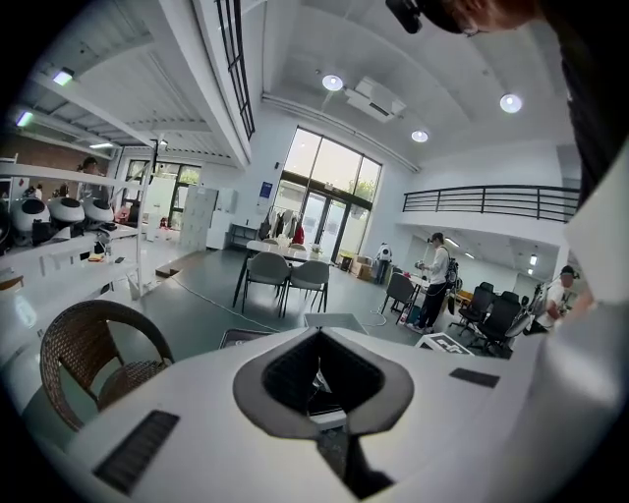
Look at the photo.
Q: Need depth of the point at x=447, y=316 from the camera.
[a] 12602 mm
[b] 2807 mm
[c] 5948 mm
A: b
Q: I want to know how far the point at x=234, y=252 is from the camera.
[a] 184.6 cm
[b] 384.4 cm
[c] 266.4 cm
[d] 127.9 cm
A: b
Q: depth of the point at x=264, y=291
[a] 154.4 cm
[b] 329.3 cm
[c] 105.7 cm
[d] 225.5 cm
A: d
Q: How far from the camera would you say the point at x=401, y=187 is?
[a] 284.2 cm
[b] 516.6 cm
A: b
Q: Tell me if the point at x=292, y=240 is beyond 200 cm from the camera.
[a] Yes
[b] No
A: a
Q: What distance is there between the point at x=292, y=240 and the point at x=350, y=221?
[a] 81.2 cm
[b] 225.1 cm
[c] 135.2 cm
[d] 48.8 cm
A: b
